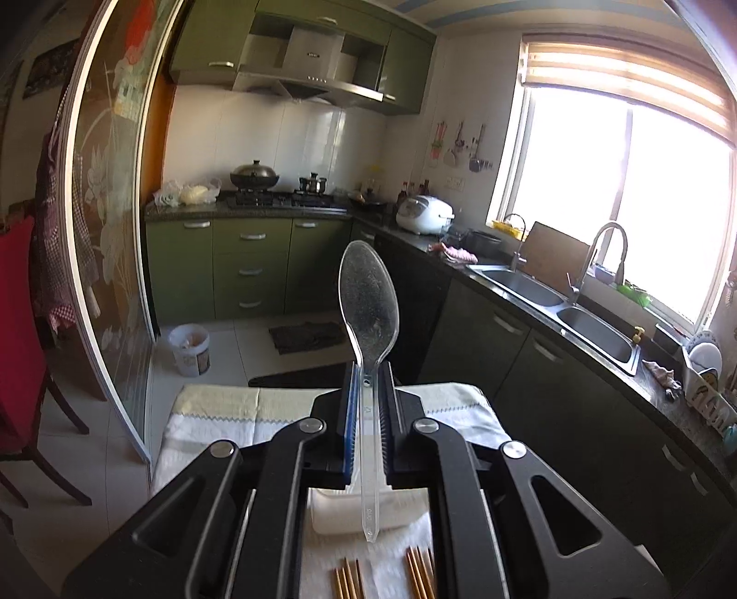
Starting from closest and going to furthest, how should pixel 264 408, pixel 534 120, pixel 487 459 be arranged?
pixel 487 459 → pixel 264 408 → pixel 534 120

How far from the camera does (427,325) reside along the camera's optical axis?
127.6 cm

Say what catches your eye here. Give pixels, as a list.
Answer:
- sink (552, 300)
- clear plastic spoon (368, 300)

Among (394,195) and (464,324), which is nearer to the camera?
(464,324)

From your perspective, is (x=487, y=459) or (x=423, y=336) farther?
(x=423, y=336)

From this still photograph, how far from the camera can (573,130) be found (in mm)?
1035

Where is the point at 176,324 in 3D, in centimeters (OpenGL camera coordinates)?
(-120.2, -14.1, -150.3)

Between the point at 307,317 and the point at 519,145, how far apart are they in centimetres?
183.2

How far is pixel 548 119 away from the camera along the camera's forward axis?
114.6 centimetres

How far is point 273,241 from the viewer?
5.203 feet

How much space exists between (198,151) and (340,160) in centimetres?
111.2

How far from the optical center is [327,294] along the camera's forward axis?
1.973 m

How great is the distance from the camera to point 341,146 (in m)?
2.020

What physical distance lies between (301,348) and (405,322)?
70.5cm

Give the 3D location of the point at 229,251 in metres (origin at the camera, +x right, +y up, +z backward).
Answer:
(-0.782, 0.287, -1.477)

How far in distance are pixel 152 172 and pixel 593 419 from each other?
7.941 ft

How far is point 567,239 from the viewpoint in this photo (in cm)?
112.3

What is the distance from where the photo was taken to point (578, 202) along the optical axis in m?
1.122
